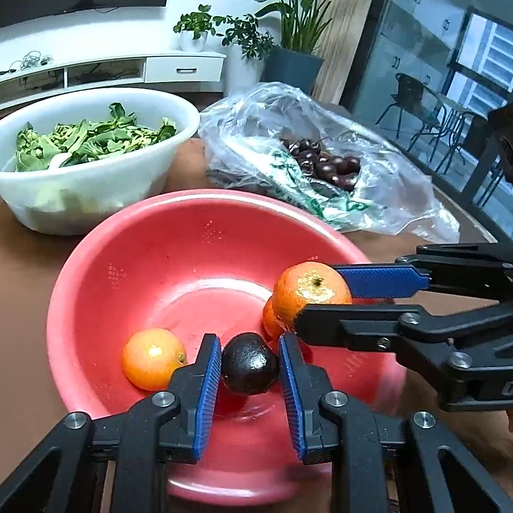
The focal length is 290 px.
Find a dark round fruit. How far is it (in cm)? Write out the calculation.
Location: (250, 364)
Opposite edges: (250, 332), (250, 395)
Size in pixels = 395 - 332 = 63 px
Real size ≈ 2.9 cm
Distance = focal length * real size / size in pixels = 290 * 2.9 / 63 = 13.3 cm
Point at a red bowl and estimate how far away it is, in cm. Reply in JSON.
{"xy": [182, 230], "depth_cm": 19.8}
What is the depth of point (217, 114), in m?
0.260
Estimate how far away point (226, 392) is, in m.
0.159
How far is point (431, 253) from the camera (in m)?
0.139
